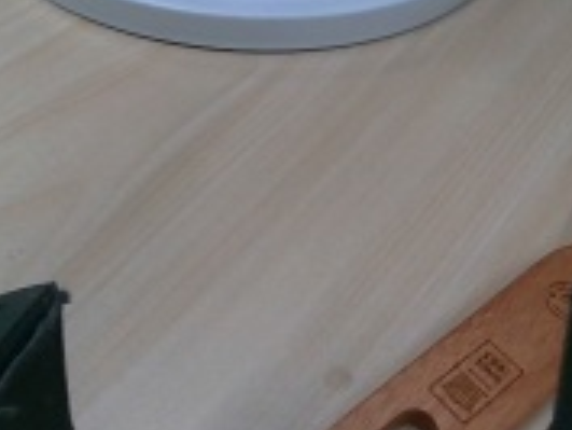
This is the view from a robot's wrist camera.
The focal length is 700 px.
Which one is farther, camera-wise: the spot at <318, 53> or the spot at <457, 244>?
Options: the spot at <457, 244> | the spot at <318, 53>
the spot at <318, 53>
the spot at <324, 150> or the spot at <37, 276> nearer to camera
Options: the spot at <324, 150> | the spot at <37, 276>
the spot at <37, 276>
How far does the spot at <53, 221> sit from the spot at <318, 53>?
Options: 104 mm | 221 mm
104 mm
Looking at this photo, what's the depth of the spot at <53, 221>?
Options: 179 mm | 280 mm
179 mm
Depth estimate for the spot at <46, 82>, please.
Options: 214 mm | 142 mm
214 mm
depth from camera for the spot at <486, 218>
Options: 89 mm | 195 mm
195 mm
